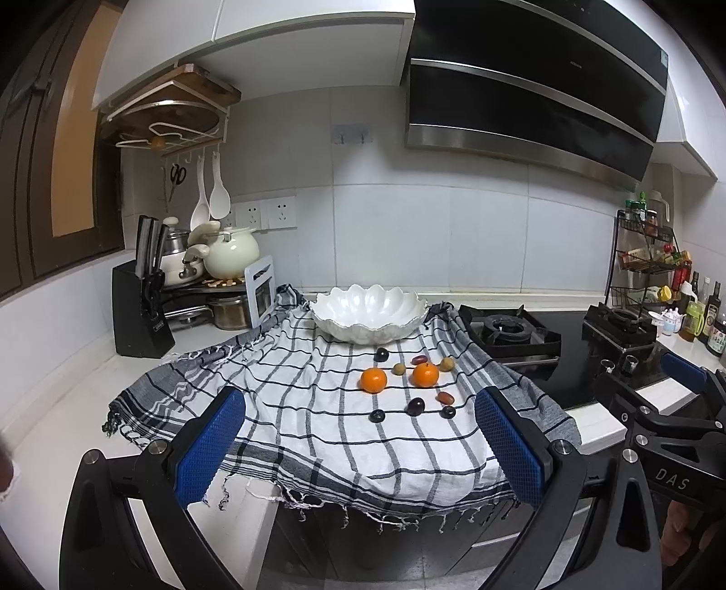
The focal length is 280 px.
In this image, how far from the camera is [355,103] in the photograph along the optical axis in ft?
2.06

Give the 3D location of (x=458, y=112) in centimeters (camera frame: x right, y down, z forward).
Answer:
(23.5, -46.6, 51.5)

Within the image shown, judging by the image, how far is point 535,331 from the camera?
542 millimetres

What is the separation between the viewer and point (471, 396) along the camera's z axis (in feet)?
1.33

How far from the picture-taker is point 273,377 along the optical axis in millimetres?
497

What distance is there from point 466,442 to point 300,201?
27.92 inches

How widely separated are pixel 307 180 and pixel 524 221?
662 millimetres

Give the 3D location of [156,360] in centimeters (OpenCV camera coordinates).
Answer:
(-48.7, 12.6, 53.0)

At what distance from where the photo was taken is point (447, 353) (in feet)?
1.76

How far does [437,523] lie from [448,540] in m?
0.09

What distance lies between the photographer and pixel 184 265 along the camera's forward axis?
642 mm

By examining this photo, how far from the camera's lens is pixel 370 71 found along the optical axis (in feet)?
1.65

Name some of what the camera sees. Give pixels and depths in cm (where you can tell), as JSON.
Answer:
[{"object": "white kitchen counter", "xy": [55, 436]}, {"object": "white scalloped ceramic bowl", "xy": [370, 313], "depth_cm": 75.5}, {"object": "cream ceramic pot", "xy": [232, 252], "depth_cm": 64.1}, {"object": "black knife block", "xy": [139, 313], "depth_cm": 48.8}]

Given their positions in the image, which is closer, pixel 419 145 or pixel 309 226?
pixel 419 145

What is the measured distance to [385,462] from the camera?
313mm

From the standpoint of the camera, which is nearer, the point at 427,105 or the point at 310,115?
the point at 427,105

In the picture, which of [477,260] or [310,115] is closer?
[310,115]

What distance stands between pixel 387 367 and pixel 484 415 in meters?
0.43
